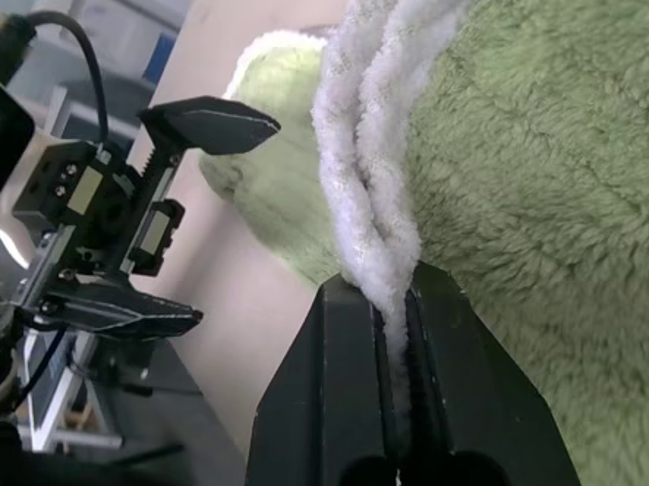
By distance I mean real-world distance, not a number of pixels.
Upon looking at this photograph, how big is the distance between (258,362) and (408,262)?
0.771 ft

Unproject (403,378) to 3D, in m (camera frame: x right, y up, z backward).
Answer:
(0.010, -0.016, -0.070)

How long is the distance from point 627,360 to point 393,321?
0.04 m

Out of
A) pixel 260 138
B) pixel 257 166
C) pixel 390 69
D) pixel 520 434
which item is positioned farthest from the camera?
pixel 257 166

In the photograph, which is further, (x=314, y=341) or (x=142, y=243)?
(x=142, y=243)

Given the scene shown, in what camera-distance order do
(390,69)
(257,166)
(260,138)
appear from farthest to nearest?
(257,166), (260,138), (390,69)

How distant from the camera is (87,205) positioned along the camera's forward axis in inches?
9.25

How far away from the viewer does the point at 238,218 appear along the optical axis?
363mm

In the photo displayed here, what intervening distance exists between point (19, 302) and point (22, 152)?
59 millimetres

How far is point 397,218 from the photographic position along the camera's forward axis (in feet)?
0.26

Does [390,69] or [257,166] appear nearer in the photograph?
[390,69]

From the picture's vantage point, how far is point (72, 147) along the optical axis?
9.25 inches

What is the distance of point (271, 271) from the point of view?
1.026ft

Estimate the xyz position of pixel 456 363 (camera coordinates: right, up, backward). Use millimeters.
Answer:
(15, -14, -66)

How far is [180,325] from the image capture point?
19.2 cm

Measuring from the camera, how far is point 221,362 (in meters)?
0.33

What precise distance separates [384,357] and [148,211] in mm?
209

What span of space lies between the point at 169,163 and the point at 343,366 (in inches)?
8.39

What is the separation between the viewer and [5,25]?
0.23 m

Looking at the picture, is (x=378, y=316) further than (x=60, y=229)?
No

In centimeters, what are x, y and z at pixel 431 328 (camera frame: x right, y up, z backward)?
(1.3, -1.0, -6.9)

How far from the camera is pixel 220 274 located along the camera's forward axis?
14.31 inches

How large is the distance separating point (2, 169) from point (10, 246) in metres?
0.03
